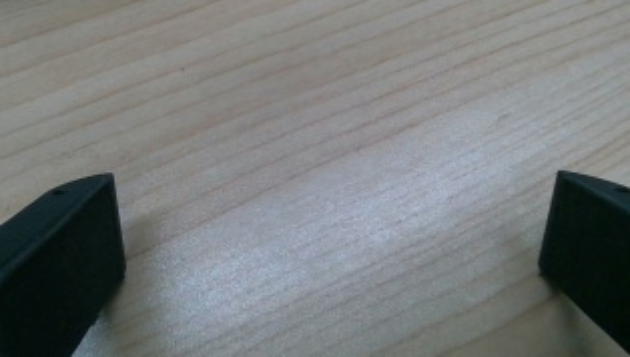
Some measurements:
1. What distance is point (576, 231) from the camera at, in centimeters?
Somewhere near 7.8 cm.
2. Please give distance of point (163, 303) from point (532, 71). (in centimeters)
I get 11.4 cm.
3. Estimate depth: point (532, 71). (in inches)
That's 4.9 in.
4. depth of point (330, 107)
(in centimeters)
Close to 11.6 cm.
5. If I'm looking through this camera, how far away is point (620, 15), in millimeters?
I'd estimate 135 mm.
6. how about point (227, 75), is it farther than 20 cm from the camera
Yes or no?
No.
